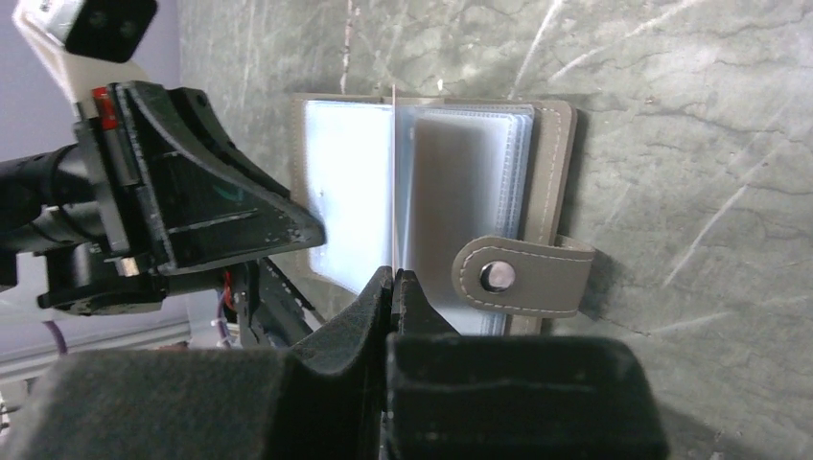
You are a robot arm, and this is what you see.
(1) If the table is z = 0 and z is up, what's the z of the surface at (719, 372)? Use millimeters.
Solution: 0 mm.
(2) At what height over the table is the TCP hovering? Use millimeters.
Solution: 37 mm.
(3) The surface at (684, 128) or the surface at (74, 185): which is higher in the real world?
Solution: The surface at (74, 185).
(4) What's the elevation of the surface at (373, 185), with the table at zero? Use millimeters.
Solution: 16 mm.
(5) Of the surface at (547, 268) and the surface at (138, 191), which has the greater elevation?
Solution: The surface at (138, 191).
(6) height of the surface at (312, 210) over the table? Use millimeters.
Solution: 23 mm.
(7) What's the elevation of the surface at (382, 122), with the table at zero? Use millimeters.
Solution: 17 mm.
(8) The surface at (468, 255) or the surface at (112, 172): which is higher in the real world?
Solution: The surface at (112, 172).
